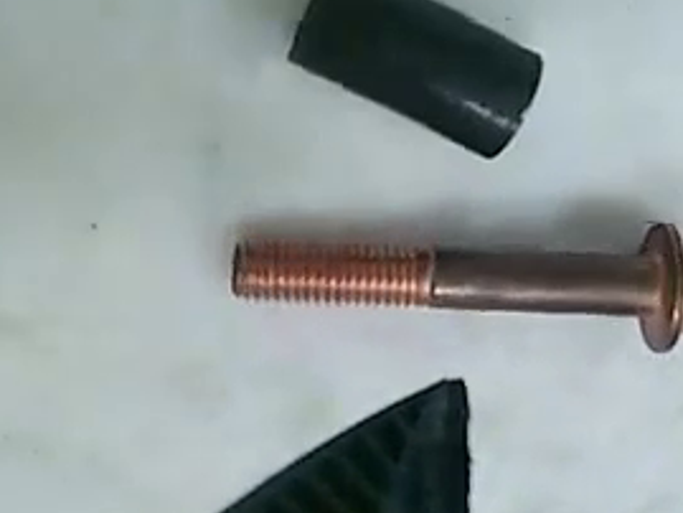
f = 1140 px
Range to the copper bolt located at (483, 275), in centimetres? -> Around 17.3 cm
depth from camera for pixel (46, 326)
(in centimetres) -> Around 18.0 cm
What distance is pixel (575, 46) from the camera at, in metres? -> Around 0.180 m
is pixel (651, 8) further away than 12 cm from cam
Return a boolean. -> True
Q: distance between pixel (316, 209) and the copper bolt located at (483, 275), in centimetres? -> Around 2.8 cm
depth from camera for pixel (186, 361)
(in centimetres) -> Around 18.3 cm
